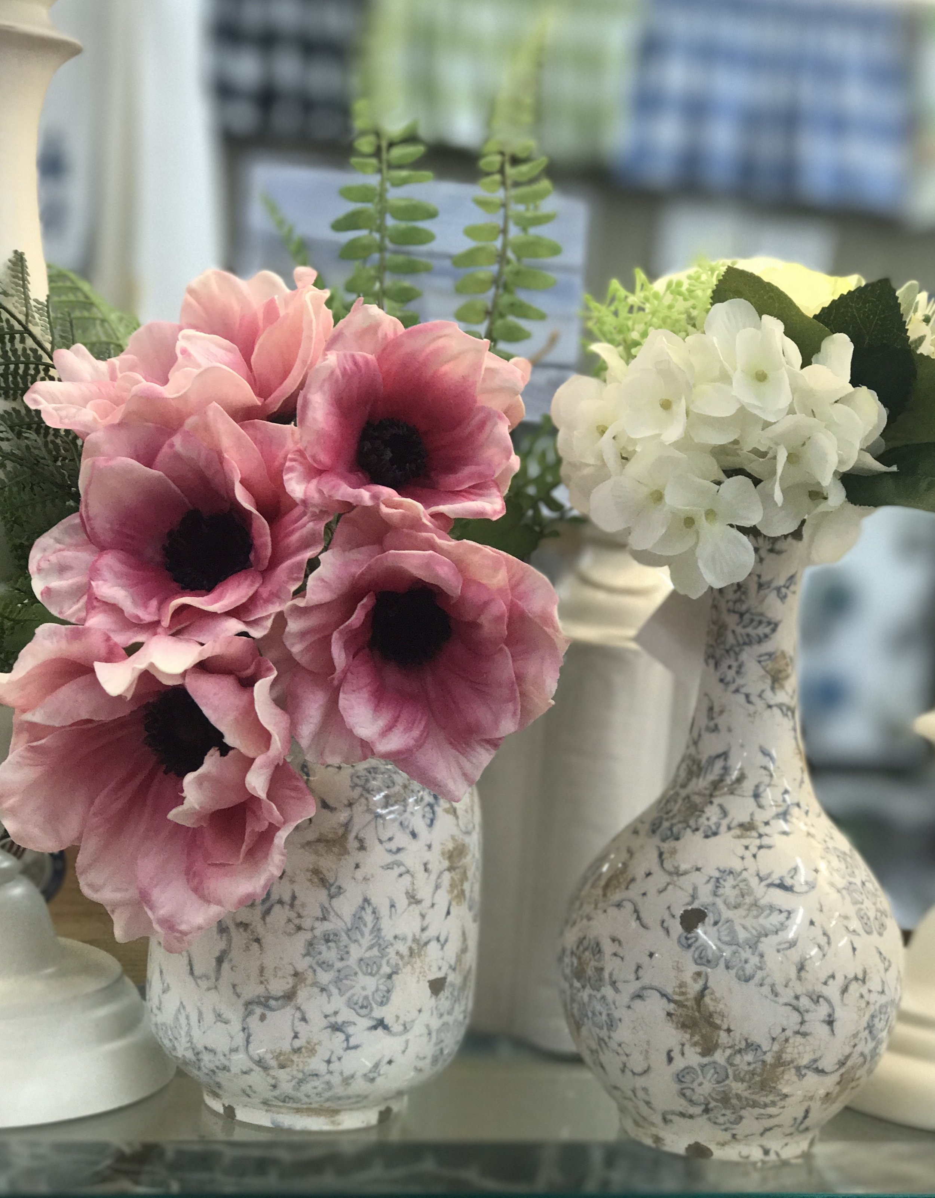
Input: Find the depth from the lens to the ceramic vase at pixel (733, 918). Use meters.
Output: Around 0.608 m
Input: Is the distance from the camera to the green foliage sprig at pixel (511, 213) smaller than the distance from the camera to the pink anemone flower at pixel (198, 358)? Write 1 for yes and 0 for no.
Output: 0
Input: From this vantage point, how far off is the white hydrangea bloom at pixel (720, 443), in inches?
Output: Around 23.4 in
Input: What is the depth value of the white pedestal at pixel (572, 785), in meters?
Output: Around 0.758 m
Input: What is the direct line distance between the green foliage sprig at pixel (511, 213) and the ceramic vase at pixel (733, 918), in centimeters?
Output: Around 27.8 cm
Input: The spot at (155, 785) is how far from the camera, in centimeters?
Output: Around 58.1 cm
